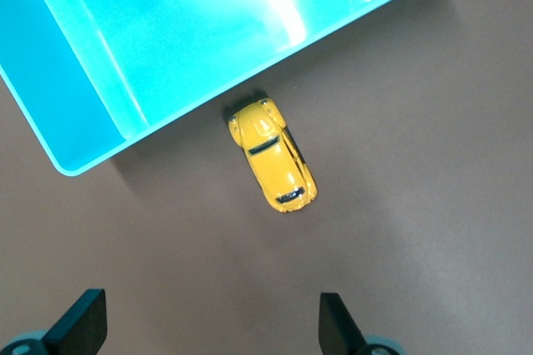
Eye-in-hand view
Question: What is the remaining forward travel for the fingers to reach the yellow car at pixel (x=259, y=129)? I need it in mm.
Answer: Around 162 millimeters forward.

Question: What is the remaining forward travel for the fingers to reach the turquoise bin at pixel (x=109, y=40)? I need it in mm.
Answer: Around 199 millimeters forward.

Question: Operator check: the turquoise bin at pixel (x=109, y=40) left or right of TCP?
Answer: I'd say left.

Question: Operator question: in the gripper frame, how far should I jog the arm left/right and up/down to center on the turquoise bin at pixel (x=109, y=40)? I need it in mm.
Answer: Move 112 millimeters to the left and 175 millimeters up.

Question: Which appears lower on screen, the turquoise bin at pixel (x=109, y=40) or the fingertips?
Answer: In the 2D image, the fingertips appear lower than the turquoise bin at pixel (x=109, y=40).

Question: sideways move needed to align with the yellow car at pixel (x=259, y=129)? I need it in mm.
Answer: 30 millimeters to the right, more or less.

